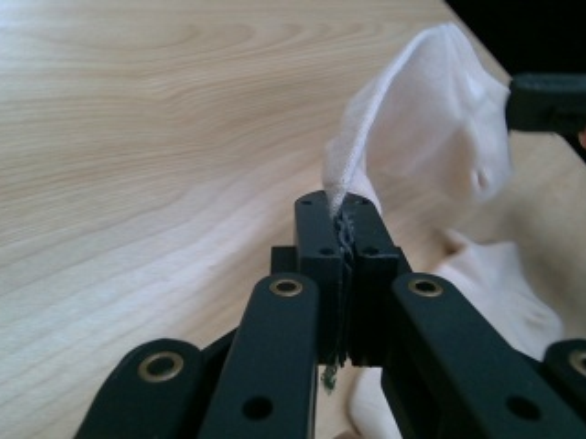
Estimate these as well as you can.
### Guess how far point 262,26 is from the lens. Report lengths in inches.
10.4

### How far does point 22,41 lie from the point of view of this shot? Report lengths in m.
0.163

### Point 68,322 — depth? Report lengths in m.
0.121

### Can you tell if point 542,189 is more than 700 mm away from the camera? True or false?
false

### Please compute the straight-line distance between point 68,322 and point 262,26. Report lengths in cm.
22.0

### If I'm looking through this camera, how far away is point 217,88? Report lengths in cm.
20.9

